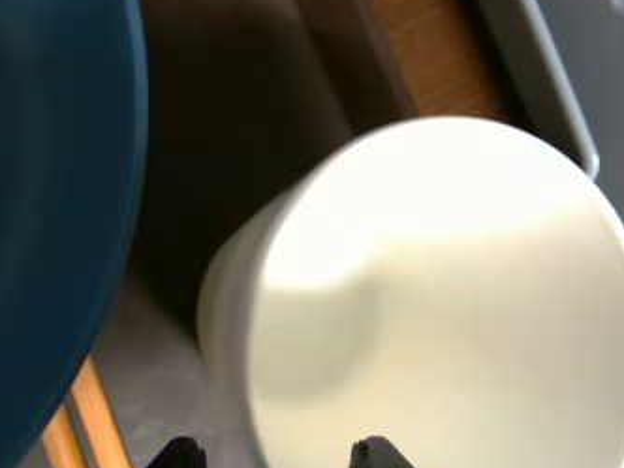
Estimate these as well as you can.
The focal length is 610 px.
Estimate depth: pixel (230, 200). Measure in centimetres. Roughly 17.0 centimetres.
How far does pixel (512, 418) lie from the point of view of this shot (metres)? Approximately 0.125 metres.
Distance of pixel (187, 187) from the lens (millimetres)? 166 millimetres or so.
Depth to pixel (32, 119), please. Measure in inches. Estimated at 5.0 inches.
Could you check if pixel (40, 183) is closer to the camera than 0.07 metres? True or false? false
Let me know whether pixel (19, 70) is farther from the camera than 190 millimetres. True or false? false
